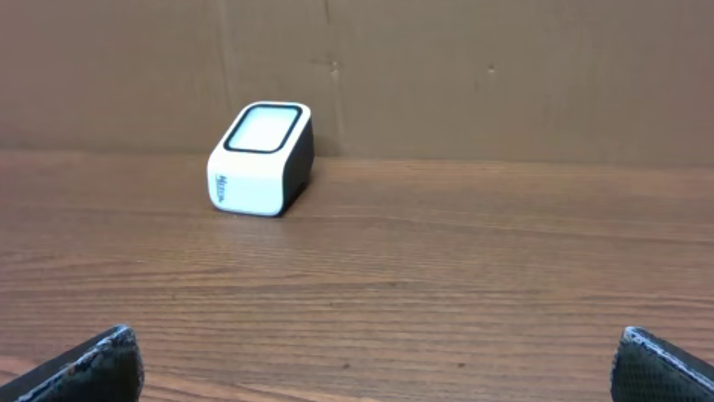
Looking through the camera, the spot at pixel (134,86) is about 68.6cm away.
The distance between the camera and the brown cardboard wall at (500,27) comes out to 54.8cm.
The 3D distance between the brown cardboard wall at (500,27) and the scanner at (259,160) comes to 31.2cm.
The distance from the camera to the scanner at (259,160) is 50.9cm.
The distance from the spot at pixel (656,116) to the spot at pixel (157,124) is 65.7cm.
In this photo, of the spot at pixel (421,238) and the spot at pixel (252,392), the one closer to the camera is the spot at pixel (252,392).
